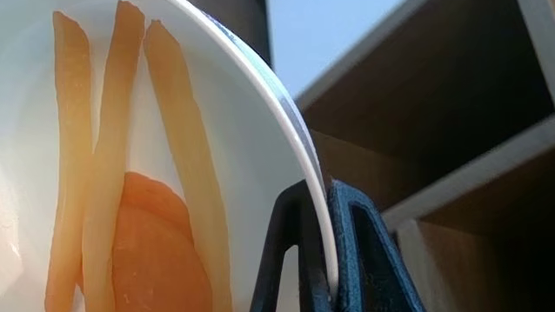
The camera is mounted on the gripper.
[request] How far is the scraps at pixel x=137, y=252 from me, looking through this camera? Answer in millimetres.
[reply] It's about 143 mm away.
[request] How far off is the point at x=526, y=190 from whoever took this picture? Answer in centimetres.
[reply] Estimated at 40 cm.
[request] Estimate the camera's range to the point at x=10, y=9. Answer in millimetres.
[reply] Looks like 125 mm.
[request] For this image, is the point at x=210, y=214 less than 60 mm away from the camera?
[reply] No
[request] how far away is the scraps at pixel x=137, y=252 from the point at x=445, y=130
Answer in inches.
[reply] Approximately 22 in.
